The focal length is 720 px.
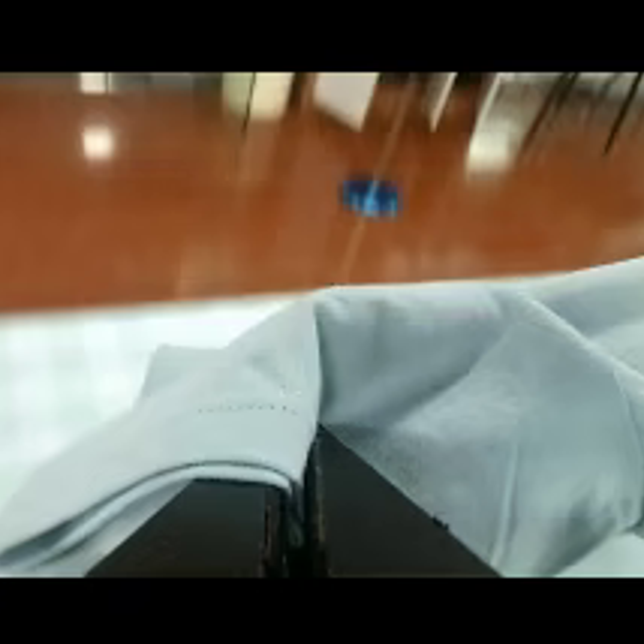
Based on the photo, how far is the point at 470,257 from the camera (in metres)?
1.095

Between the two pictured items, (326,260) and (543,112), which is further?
(543,112)

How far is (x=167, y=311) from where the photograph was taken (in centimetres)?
87.1

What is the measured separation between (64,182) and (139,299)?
0.843 ft

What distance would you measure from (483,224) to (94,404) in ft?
2.280

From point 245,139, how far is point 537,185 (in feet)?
1.718

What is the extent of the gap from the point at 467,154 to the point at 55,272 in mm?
782

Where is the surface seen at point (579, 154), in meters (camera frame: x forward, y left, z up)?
(1.427, -0.500, 0.325)

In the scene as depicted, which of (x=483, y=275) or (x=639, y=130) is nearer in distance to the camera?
(x=483, y=275)

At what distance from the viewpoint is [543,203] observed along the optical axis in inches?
49.56

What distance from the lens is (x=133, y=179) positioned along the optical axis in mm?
1050

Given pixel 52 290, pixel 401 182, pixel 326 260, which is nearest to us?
pixel 52 290

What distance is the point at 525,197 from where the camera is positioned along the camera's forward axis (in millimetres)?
1261

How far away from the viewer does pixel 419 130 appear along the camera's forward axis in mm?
1355

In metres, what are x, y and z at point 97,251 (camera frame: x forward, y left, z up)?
(0.921, 0.287, 0.091)

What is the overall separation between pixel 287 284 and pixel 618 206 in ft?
2.276

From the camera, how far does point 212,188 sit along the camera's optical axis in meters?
1.077

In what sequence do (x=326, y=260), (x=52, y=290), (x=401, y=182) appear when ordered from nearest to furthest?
(x=52, y=290), (x=326, y=260), (x=401, y=182)

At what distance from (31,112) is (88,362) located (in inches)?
20.94

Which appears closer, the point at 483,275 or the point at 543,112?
the point at 483,275

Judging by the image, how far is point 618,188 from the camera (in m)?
1.361

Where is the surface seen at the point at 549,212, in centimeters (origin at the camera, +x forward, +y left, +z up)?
(124.1, -38.5, 18.7)

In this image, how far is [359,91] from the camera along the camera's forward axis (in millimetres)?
1326
